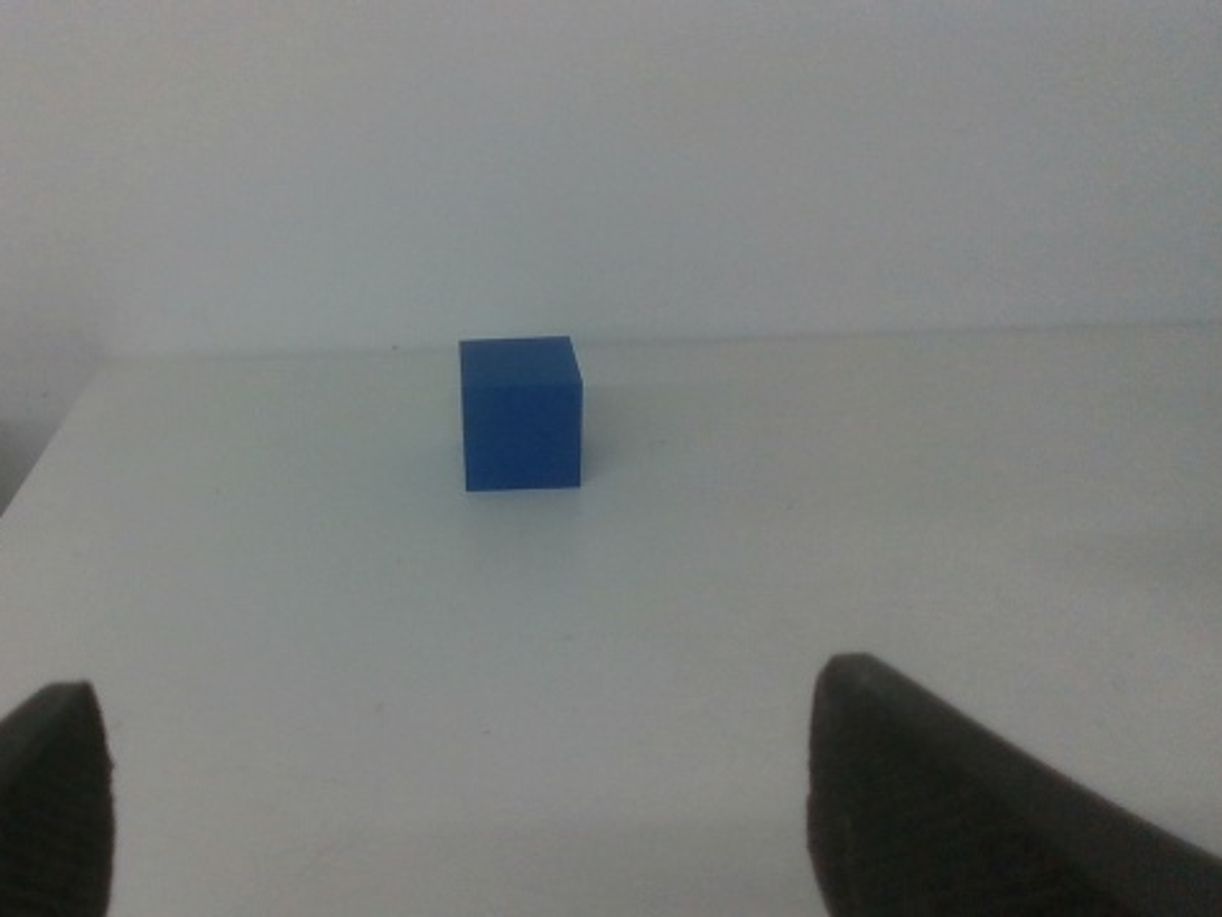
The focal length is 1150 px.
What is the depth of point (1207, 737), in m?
0.346
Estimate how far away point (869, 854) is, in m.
0.105
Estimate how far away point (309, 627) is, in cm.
42.4
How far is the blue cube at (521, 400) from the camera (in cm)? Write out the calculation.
Real size ≈ 6.7 cm
Edge pixels: (519, 341), (525, 488)
Apparent size = sqrt((525 - 519)^2 + (488 - 341)^2) = 147 px
Depth = focal length * real size / apparent size = 1150 * 6.7 / 147 = 52.4 cm
